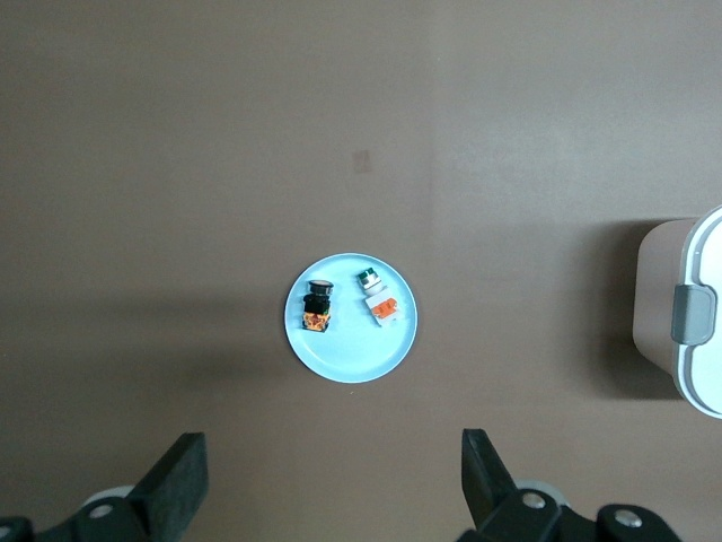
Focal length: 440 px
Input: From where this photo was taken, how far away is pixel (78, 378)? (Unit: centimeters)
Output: 64.4 centimeters
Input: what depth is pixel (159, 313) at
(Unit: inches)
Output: 24.8 inches
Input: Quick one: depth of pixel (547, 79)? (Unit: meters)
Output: 0.576 meters
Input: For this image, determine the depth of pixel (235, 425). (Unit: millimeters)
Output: 647 millimeters
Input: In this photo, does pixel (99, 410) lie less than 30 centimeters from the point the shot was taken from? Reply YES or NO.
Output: NO
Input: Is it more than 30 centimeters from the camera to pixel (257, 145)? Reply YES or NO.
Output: YES
